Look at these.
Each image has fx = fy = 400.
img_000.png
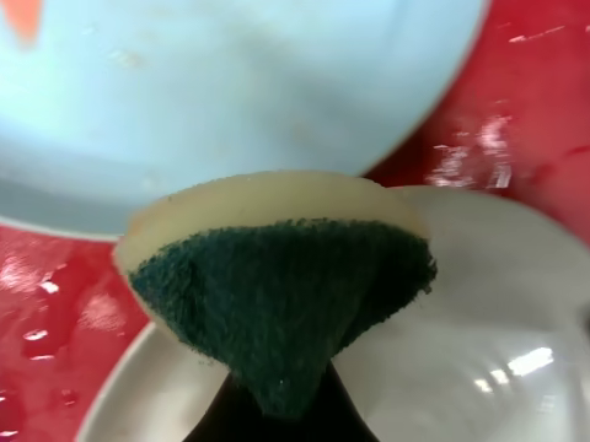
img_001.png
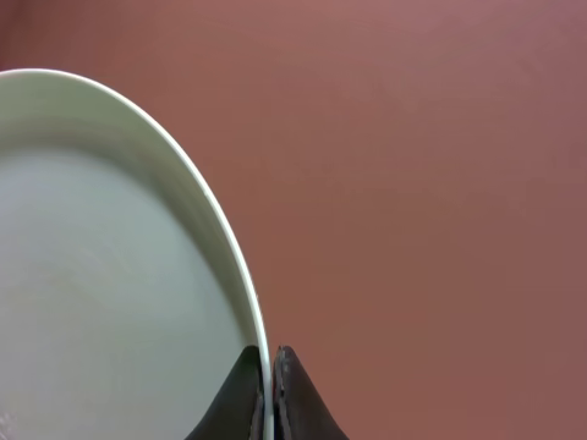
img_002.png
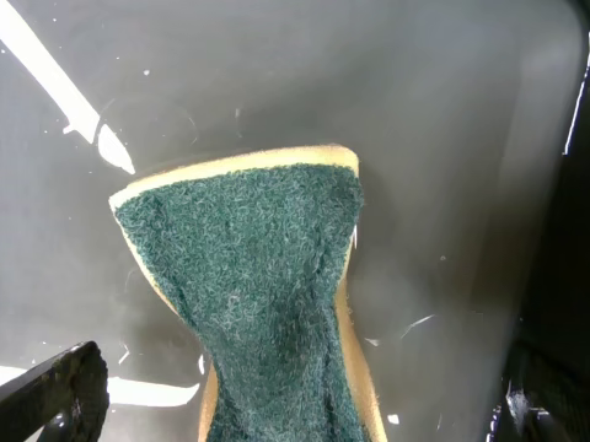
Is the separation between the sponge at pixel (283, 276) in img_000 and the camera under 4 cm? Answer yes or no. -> no
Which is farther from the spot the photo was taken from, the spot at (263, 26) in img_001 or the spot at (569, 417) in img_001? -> spot at (263, 26) in img_001
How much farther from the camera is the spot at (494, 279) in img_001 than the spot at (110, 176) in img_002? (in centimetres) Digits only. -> 26.9
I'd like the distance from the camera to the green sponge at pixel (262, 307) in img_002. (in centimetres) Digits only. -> 8.8
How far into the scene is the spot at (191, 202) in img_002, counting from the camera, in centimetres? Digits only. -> 8.4
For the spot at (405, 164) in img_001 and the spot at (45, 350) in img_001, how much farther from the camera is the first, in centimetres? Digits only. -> 27.1
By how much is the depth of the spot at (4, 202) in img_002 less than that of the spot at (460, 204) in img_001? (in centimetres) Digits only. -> 27.6
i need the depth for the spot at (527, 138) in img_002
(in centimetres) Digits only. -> 11.1
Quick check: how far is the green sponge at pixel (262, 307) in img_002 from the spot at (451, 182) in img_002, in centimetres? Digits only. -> 6.5
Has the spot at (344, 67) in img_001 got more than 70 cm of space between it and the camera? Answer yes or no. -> no
